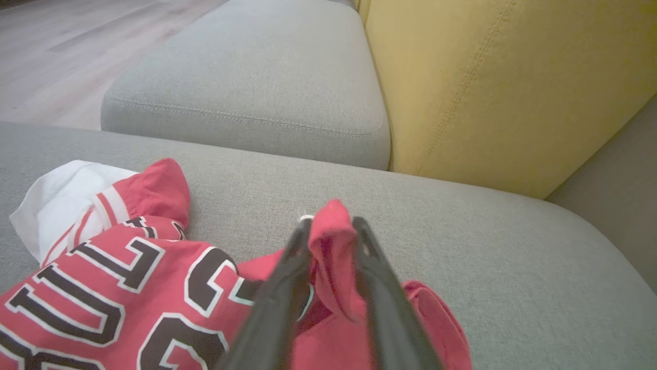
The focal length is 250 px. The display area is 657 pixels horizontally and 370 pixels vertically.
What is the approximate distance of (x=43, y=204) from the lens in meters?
0.19

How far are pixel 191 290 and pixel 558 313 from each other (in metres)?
0.30

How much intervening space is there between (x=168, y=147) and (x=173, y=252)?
231mm

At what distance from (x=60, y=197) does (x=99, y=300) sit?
129 mm

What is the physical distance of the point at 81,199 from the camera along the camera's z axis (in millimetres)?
194

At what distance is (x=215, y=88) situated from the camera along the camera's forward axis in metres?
0.45

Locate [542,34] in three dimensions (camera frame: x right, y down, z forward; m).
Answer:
(0.253, -0.203, 0.287)

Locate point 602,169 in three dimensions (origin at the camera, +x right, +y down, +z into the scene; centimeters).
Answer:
(46.3, -6.1, 41.0)

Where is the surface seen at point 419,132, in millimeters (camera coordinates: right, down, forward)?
(160, -128, 446)

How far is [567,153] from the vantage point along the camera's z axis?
1.320ft

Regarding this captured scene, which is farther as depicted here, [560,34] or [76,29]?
[76,29]

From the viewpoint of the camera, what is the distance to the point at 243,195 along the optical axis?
0.855ft

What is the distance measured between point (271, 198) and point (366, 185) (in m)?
0.12

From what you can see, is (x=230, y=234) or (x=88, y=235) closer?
(x=88, y=235)

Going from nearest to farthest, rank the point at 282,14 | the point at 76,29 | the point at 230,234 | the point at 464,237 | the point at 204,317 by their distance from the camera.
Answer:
the point at 204,317 < the point at 230,234 < the point at 464,237 < the point at 282,14 < the point at 76,29

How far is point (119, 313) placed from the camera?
0.420ft

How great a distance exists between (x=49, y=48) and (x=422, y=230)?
2.00 m

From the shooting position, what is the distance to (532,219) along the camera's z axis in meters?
0.32

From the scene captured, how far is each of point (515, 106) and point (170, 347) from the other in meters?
0.46

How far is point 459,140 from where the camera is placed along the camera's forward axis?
40.1cm

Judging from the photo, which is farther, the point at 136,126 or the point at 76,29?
the point at 76,29

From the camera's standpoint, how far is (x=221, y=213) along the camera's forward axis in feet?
0.78

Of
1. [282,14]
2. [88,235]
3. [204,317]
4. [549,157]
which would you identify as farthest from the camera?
[282,14]
